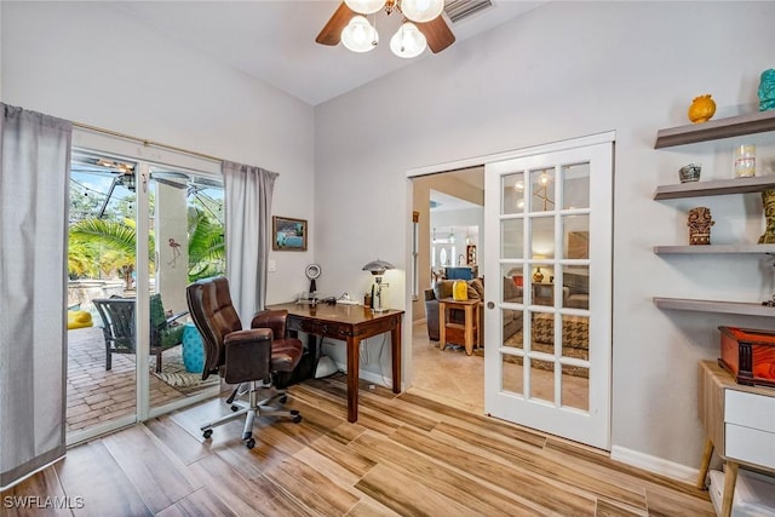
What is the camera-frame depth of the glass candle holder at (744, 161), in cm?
159.2
